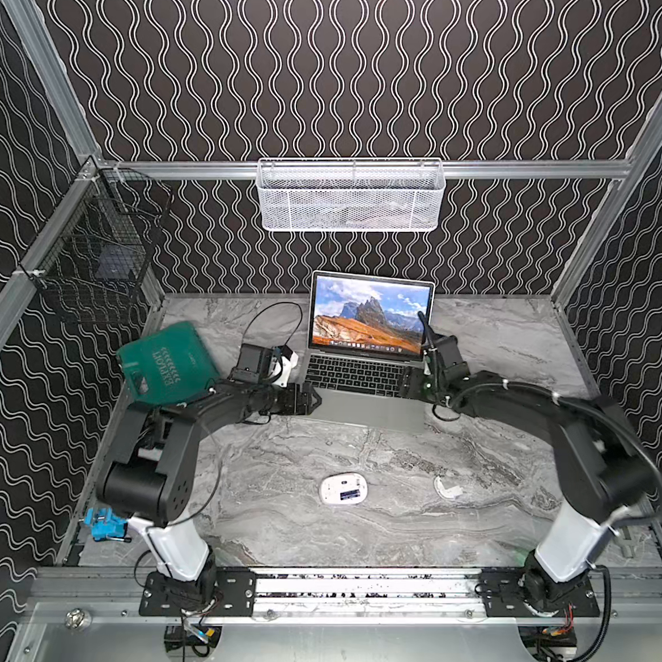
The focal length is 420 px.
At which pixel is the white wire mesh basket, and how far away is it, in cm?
(293, 195), 104.8 cm
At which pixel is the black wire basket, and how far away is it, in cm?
(101, 247), 99.8 cm
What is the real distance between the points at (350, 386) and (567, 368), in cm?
55.5
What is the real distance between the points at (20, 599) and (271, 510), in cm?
44.7
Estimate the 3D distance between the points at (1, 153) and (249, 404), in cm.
58.4
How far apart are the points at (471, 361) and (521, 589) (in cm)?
51.5
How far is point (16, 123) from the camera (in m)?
0.731
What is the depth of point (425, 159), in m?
0.960
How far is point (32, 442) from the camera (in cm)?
76.2
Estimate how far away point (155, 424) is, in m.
0.536
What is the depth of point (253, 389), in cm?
72.6
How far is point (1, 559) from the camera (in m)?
0.692
